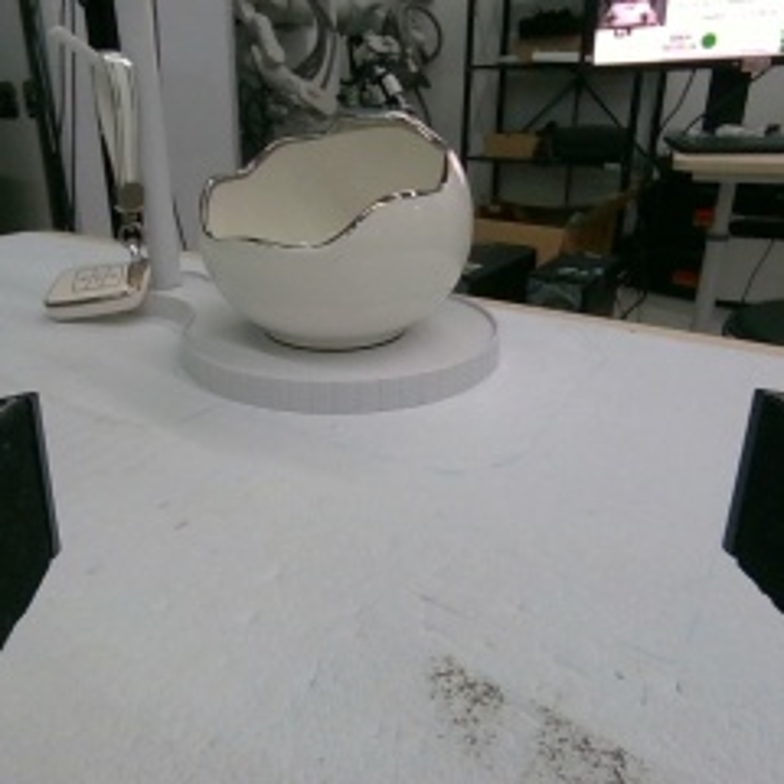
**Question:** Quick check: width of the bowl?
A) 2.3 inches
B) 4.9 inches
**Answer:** B)

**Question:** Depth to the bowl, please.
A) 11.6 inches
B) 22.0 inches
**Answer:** A)

